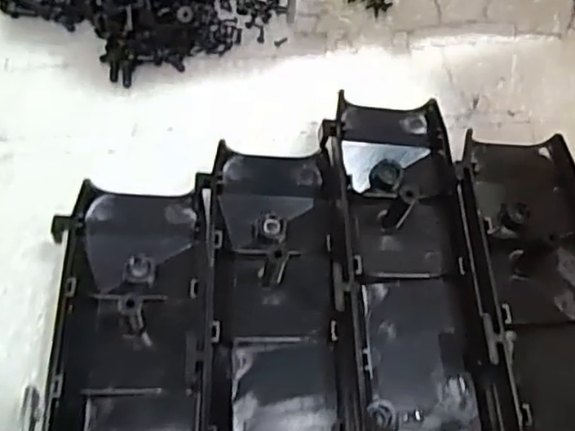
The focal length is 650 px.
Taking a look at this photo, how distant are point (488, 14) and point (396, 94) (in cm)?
6.8

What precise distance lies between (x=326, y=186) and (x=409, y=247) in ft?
0.150

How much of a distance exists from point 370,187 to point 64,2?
0.601ft

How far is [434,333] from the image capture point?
256mm

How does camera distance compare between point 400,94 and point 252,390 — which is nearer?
point 252,390

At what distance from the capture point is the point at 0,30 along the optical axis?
349mm

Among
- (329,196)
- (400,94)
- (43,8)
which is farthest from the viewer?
(43,8)

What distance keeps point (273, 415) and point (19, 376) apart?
0.328ft

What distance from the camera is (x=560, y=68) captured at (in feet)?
1.014

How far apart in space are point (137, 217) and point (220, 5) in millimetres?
126

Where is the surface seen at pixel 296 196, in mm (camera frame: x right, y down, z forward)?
(5, -8, 285)

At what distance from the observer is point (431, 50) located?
31.9 cm

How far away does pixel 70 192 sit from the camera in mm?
305

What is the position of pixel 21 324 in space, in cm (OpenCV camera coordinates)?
(-10.5, 4.4, 27.8)

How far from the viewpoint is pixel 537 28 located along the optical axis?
319 millimetres

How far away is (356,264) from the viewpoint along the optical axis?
0.248 m

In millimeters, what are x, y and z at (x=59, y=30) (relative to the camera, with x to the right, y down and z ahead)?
(-111, -92, 345)

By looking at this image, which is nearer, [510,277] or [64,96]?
[510,277]

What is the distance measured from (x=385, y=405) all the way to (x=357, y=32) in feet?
0.618

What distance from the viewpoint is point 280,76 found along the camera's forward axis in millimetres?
324

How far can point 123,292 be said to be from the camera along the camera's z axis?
0.271m

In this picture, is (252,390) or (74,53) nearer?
(252,390)

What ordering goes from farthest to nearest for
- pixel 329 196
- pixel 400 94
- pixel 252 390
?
pixel 400 94
pixel 329 196
pixel 252 390
